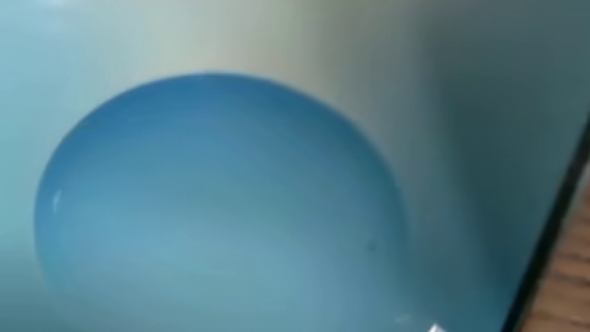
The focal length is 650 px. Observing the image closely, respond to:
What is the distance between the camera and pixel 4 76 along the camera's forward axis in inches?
2.55

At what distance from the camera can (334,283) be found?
7.6cm

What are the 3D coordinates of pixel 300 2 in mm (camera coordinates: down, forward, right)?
(-15, 63, 0)

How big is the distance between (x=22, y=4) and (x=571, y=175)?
0.061m

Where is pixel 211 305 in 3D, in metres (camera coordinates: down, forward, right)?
(0.017, 0.077, -0.010)

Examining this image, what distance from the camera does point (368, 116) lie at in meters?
0.068

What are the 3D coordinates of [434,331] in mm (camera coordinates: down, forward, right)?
(21, 82, 17)

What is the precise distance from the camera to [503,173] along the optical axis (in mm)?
73

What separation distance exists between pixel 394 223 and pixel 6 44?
0.045 m

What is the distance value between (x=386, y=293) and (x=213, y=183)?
2.5 cm

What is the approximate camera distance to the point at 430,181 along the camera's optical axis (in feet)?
0.236

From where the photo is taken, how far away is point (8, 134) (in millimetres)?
68

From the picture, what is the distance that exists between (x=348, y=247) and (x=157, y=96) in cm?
2.7

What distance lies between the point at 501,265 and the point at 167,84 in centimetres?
4.4

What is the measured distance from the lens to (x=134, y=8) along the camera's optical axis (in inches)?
2.45

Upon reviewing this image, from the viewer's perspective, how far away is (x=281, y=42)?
6.4 cm

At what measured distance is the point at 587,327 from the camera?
88mm
